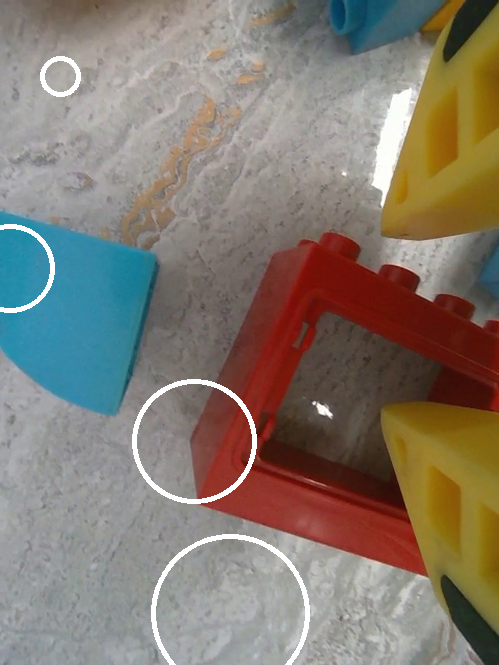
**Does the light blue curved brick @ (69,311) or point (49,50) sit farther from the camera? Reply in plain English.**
Measured from the camera, the farther of the light blue curved brick @ (69,311) and point (49,50) is point (49,50).

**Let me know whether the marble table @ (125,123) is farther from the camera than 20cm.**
no

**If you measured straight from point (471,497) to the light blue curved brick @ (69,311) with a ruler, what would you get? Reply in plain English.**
The actual distance between point (471,497) and the light blue curved brick @ (69,311) is close to 7.0cm.

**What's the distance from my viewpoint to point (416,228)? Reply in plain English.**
Point (416,228) lies at roughly 8.2cm from the camera.

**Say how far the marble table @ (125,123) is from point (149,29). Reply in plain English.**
The real-world distance between the marble table @ (125,123) and point (149,29) is approximately 2.3cm.

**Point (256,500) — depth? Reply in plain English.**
The camera is separated from point (256,500) by 8.3cm.

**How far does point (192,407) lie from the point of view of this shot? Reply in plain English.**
As far as I can tell, point (192,407) is 11.1cm from the camera.

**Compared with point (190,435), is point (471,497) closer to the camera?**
yes

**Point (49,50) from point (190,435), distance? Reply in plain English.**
Measured point to point, point (49,50) and point (190,435) are 10.1cm apart.

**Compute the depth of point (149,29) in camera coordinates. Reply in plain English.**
From the viewpoint of this photo, point (149,29) is 9.8cm away.

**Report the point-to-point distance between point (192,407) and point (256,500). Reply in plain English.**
Between point (192,407) and point (256,500), the distance is 3.5cm.

